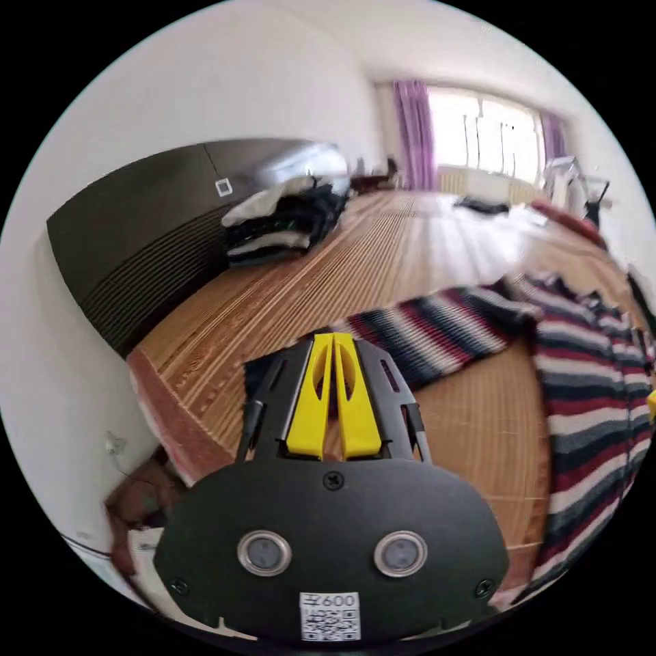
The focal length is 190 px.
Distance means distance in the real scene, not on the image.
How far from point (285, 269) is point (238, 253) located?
293mm

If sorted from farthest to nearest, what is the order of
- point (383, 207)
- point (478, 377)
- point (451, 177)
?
point (451, 177) > point (383, 207) > point (478, 377)

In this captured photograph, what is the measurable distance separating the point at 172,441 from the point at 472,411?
1.463ft

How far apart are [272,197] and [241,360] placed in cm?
56.6

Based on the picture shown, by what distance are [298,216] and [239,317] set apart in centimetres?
36.4

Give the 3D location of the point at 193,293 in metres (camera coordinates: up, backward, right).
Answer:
(0.169, -0.685, -0.583)

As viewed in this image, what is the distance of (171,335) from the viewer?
44.8 centimetres

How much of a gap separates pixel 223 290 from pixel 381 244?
0.540 metres

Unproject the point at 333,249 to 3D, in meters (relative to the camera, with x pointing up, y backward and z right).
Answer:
(0.278, -0.607, 0.009)

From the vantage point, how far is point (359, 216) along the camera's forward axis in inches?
34.91

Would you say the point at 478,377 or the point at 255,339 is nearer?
the point at 478,377

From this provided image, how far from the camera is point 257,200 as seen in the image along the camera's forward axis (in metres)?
0.582

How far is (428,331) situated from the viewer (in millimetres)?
294

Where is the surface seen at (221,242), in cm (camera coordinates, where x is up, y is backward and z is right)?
(42.7, -76.2, -51.0)

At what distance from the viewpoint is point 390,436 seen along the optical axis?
64 mm

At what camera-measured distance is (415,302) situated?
1.139ft

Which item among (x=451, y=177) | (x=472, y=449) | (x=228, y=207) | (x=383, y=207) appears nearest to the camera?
(x=472, y=449)

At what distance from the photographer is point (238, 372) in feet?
0.984

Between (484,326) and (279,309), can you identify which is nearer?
(484,326)

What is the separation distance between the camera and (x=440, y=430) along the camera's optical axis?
0.195 m

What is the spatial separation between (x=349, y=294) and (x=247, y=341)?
0.234 m

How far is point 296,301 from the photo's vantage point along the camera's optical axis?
1.394 ft
